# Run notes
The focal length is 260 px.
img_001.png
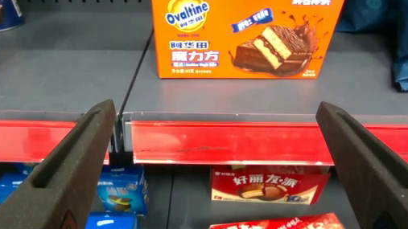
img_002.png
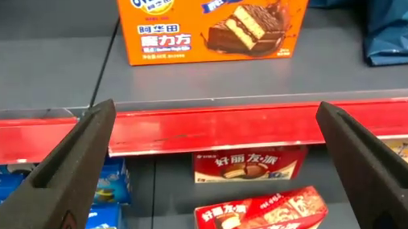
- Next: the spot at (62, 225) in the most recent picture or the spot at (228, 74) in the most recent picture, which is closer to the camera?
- The spot at (62, 225) in the most recent picture
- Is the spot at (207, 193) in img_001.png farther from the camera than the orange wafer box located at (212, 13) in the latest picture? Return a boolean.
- True
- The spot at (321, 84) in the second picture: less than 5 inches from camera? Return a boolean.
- False
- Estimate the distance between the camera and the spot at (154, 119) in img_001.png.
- 9.3 inches
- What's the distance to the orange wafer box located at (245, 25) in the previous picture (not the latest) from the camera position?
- 9.7 inches
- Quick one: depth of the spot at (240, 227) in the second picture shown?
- 17.5 inches
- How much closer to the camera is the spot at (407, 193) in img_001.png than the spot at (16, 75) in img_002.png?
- 7.6 inches
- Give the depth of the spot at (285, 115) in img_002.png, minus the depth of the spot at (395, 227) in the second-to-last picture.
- 6.4 inches
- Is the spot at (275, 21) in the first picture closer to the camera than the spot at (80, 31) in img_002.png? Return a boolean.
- True
